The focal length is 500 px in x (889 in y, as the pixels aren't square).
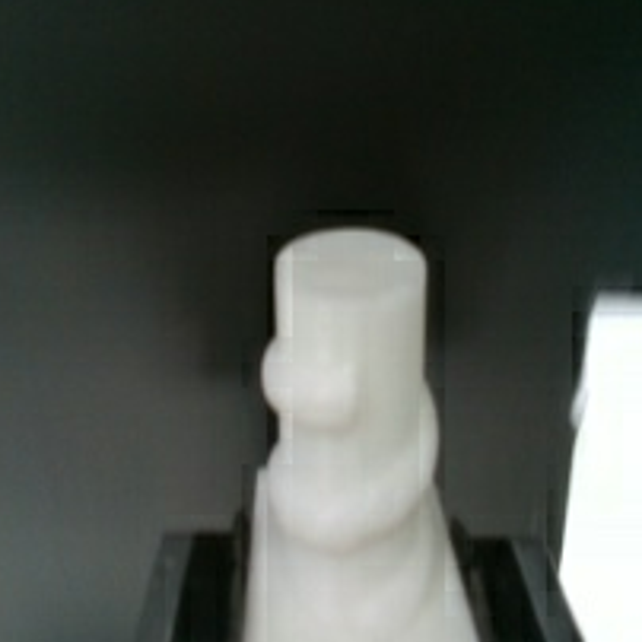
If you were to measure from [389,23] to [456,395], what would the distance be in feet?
0.151

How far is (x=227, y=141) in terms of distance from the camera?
0.094 m

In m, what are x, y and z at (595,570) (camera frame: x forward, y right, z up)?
(0.120, 0.065, -0.033)

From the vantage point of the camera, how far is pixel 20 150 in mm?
91

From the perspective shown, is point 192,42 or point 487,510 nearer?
point 192,42

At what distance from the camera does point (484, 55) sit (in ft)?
0.311

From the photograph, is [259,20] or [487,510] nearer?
[259,20]

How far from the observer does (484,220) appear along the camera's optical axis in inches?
3.98

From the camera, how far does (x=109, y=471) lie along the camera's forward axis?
0.104m

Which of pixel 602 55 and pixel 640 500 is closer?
pixel 602 55

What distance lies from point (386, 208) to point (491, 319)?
0.088 ft

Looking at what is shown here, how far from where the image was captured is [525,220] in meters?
0.102

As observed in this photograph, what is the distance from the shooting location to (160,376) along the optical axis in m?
0.101

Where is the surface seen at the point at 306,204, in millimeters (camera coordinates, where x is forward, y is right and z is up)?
(97, -3, 13)

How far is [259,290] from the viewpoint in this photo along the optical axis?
0.327 ft

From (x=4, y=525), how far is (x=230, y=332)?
5.2cm

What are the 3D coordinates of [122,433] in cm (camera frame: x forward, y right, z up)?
(10.3, -4.1, -1.3)

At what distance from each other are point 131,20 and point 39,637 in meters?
0.077

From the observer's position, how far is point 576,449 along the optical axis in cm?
11.3

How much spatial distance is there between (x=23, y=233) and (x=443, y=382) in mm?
84

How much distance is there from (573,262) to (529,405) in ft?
0.064
